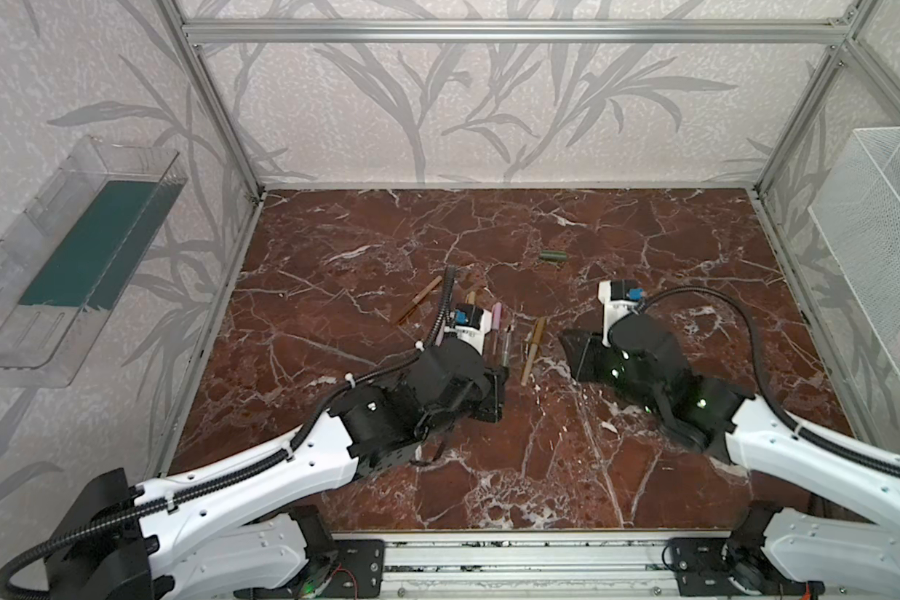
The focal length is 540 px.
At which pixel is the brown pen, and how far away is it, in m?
(434, 282), 1.071 m
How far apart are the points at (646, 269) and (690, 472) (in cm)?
39.4
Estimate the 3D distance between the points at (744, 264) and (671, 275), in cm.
16.0
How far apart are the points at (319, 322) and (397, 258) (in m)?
0.20
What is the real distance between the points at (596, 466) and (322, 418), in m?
0.50
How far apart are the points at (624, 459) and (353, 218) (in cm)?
73.3
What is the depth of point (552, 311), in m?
1.03
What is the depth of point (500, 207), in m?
1.20
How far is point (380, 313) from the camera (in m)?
1.03
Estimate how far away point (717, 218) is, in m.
1.19
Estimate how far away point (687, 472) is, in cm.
84.4
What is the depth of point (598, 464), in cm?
84.9
